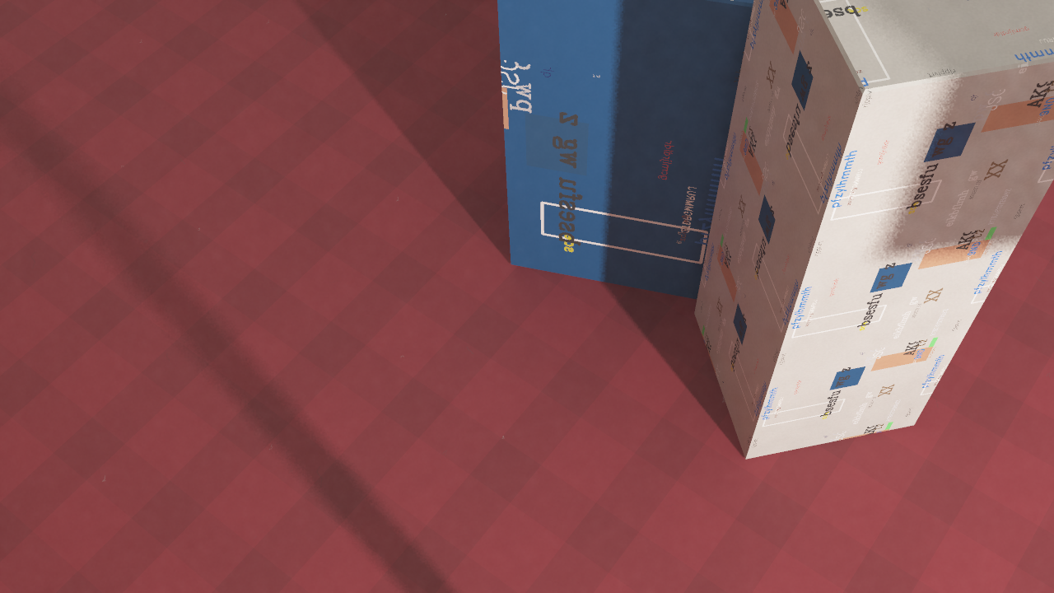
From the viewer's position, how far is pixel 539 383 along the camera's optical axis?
46.4 centimetres

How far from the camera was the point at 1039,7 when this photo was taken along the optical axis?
291mm

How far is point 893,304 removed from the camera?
365 millimetres

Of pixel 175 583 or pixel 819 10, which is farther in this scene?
pixel 175 583

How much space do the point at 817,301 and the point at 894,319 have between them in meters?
0.037

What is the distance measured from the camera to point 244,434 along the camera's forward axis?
45.4 cm

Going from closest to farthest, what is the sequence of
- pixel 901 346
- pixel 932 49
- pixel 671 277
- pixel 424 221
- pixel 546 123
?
pixel 932 49 → pixel 901 346 → pixel 546 123 → pixel 671 277 → pixel 424 221

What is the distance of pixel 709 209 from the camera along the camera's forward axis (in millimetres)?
435

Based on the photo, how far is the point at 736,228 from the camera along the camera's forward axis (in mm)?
399

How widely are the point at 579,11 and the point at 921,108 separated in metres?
0.126

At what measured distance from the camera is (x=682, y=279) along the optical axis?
1.562 feet

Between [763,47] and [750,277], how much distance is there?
0.088m

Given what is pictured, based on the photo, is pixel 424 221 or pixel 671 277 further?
pixel 424 221

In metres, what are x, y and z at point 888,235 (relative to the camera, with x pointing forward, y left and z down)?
(0.331, -0.106, -0.018)

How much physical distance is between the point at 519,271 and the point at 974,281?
19.8cm

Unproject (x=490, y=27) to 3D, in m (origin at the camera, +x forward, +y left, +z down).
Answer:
(0.583, 0.019, -0.139)

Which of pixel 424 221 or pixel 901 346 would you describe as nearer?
pixel 901 346

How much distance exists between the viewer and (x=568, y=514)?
0.432 meters

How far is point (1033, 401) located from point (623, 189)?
0.187 m

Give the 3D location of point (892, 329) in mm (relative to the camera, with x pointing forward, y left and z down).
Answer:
(379, -123, 11)

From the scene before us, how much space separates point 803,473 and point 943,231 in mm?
137

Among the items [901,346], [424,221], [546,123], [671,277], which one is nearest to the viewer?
[901,346]

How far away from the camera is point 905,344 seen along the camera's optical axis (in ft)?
1.281
